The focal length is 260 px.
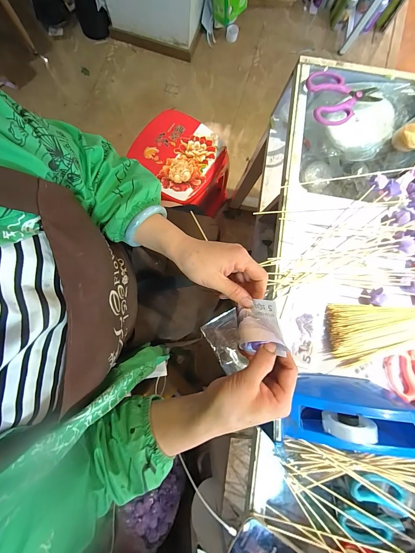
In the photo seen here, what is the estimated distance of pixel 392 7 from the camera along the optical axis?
50.14 inches

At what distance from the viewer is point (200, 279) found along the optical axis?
0.315 meters

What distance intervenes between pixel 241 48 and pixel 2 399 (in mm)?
1773

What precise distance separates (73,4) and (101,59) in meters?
0.249

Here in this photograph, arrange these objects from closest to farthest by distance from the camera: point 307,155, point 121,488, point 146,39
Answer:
point 121,488 < point 307,155 < point 146,39

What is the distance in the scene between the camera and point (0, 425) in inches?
7.52

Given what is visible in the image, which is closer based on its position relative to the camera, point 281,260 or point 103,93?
point 281,260

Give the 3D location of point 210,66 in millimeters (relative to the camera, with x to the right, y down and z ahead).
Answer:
(13, -1181, 1303)

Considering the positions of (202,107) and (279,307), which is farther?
(202,107)

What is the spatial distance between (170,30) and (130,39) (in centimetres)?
22.2

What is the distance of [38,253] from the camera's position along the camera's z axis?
20.7 centimetres

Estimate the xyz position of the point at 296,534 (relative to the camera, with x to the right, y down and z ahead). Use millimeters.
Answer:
(127, 377, 441)

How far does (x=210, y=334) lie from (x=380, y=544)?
1.241ft

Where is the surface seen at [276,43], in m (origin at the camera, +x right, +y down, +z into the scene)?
(0.359, -1.235, 1.247)

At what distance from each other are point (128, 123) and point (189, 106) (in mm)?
345

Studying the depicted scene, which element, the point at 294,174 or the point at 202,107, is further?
the point at 202,107

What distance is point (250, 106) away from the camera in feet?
4.264

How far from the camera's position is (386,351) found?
0.464m

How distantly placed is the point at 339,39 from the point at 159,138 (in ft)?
4.333

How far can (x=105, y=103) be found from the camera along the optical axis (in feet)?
3.854

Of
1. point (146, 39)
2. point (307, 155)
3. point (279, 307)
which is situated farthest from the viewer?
point (146, 39)

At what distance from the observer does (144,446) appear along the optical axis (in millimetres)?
308

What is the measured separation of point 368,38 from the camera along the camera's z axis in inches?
54.01
